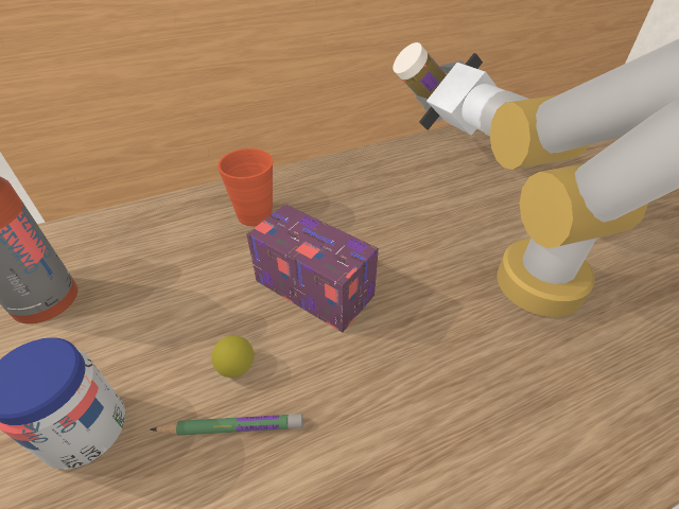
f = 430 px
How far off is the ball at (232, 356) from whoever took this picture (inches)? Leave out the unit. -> 15.5
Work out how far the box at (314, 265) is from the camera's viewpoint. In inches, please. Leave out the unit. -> 16.5
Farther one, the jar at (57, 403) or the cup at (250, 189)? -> cup
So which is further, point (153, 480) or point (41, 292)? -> point (41, 292)
